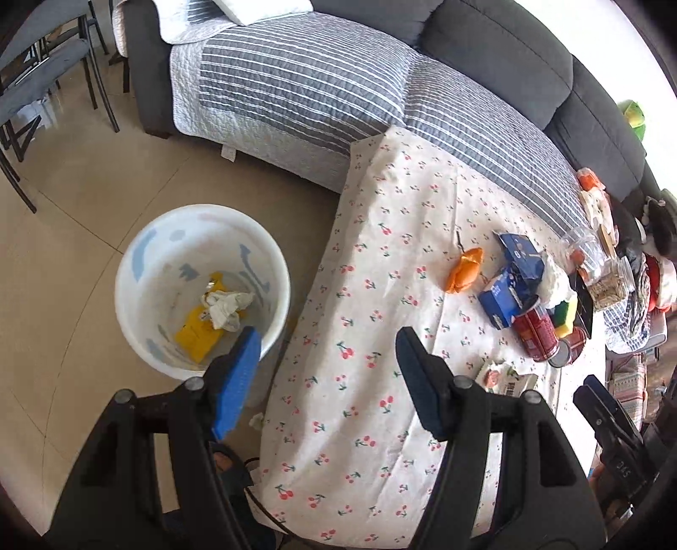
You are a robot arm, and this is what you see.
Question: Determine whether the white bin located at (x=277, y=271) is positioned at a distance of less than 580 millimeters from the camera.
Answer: yes

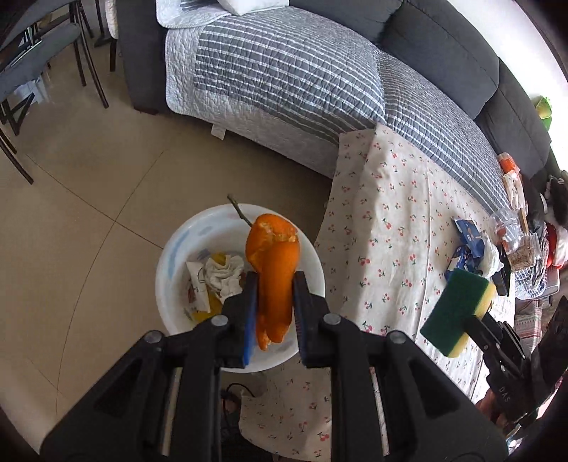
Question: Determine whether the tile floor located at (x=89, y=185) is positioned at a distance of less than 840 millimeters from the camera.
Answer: yes

